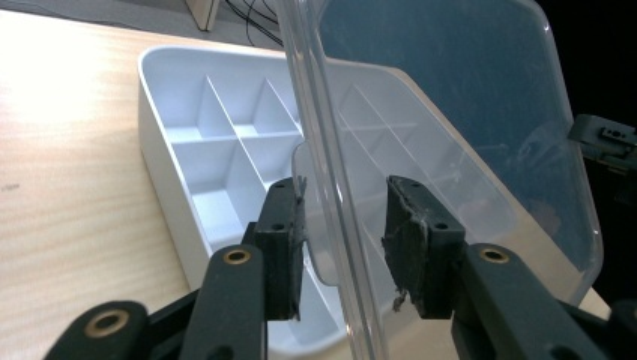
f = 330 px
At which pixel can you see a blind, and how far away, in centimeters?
There isn't a blind in this view.
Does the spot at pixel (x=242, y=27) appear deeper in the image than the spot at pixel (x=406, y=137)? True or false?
True
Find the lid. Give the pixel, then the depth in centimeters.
(x=467, y=113), 20 cm
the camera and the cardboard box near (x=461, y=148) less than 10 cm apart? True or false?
I don't see a cardboard box.
